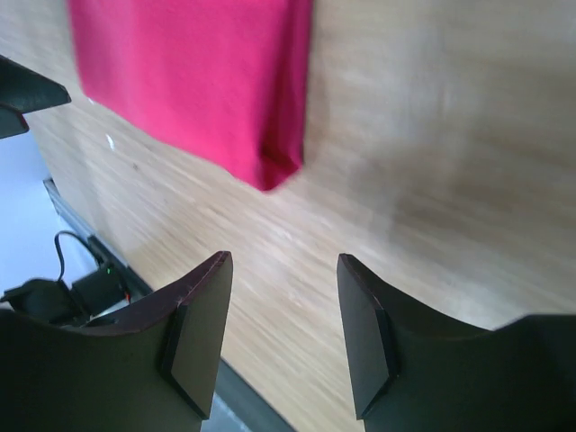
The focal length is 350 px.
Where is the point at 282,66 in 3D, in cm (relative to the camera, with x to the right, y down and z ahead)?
(-0.3, -5.8, 13.7)

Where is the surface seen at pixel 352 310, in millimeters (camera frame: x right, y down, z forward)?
(20, 31, 114)

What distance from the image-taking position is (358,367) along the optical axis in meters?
0.105

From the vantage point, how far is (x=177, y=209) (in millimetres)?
298

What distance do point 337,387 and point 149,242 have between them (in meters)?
0.259

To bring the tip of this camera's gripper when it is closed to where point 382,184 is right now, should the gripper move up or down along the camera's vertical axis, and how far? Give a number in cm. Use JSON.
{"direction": "up", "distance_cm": 3.1}

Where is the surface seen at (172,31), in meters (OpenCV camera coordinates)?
(-0.053, -0.083, 0.159)

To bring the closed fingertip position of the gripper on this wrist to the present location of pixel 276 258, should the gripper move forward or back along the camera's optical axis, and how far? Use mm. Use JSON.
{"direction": "forward", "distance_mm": 75}

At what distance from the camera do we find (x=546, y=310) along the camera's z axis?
0.119m

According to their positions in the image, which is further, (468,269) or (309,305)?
(309,305)

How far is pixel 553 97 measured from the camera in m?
0.092

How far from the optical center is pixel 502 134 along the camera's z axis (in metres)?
0.104

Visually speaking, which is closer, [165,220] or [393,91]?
[393,91]

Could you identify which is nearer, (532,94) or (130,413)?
(130,413)

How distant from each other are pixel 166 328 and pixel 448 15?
0.111 m

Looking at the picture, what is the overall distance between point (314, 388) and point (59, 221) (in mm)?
722

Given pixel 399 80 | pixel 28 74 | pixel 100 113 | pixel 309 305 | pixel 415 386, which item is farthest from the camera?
pixel 100 113

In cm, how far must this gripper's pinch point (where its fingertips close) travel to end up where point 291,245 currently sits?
5.7

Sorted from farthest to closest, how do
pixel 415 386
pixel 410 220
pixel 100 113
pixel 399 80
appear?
pixel 100 113 > pixel 410 220 > pixel 399 80 > pixel 415 386

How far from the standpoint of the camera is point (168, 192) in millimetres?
295

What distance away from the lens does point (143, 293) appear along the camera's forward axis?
1.660 feet

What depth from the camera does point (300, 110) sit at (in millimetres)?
150

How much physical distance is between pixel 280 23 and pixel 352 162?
0.196 feet

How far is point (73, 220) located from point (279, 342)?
0.552m

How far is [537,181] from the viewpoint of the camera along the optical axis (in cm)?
10.3

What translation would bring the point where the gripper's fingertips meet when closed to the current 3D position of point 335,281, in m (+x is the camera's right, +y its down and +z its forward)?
(0.028, 0.018, 0.043)

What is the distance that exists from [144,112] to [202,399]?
15.7cm
